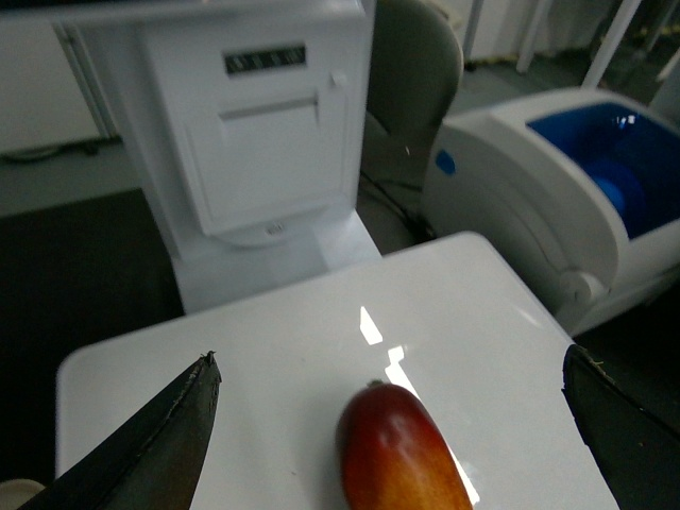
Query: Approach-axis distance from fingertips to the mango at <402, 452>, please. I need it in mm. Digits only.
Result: 65
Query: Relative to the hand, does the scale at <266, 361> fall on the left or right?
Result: left
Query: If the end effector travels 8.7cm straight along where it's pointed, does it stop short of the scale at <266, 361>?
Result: yep
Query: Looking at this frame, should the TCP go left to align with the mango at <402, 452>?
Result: nope
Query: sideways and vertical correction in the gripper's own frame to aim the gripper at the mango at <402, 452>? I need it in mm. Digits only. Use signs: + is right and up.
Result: (18, -124)
